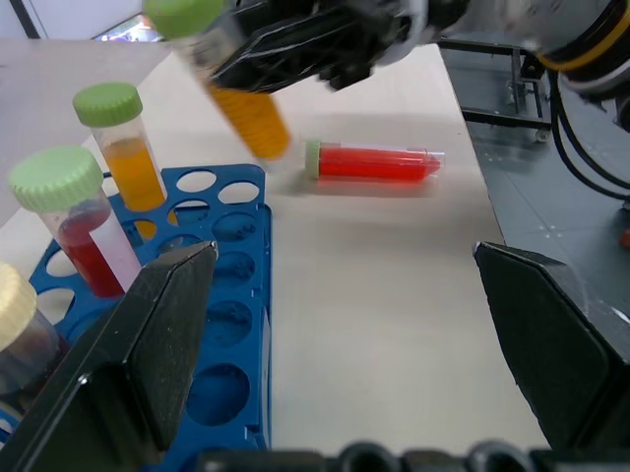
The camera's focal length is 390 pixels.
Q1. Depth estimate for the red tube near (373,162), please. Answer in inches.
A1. 12.8 inches.

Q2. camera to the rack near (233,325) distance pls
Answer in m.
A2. The camera is 0.199 meters from the rack near (233,325).

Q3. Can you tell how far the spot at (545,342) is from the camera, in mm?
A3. Maybe 72 millimeters.

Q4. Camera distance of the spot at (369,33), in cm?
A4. It's 18.3 centimeters away.

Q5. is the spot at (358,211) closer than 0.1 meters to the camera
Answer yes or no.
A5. No

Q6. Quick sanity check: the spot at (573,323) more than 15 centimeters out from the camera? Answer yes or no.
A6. No

